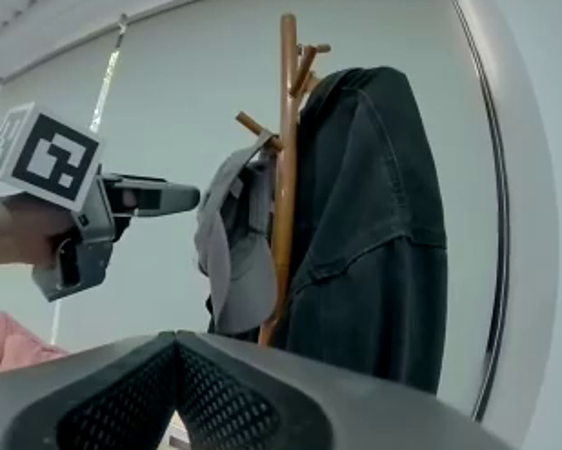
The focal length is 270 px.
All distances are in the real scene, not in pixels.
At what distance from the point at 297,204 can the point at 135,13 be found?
5.473 ft

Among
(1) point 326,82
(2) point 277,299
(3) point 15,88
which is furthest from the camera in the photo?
(3) point 15,88

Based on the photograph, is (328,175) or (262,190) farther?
(262,190)

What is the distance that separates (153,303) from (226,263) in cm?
79.0

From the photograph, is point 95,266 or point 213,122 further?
point 213,122

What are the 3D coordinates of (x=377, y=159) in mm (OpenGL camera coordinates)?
(89, 57, -257)

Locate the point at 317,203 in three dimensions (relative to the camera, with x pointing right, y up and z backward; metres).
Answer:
(0.051, 0.030, -0.402)

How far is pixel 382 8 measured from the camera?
3.339 ft

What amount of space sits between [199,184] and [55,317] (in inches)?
38.80

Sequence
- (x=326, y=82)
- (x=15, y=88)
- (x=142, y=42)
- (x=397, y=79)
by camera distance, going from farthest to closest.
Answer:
1. (x=15, y=88)
2. (x=142, y=42)
3. (x=326, y=82)
4. (x=397, y=79)

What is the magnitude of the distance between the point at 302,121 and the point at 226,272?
0.273 meters

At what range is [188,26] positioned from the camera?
1155 mm

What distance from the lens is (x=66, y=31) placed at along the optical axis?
1.250 metres

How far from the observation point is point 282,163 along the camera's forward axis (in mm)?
467

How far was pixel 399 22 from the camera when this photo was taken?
100.0 cm

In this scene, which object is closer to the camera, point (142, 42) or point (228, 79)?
point (228, 79)

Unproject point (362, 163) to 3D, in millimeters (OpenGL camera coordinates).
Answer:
(77, 56, -263)

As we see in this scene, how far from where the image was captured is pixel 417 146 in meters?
0.247

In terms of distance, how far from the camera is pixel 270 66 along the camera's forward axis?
104.5cm

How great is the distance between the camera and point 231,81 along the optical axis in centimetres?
105.8

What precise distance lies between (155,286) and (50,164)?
0.926m

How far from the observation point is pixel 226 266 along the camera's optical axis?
0.327 meters

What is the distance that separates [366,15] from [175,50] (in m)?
0.896
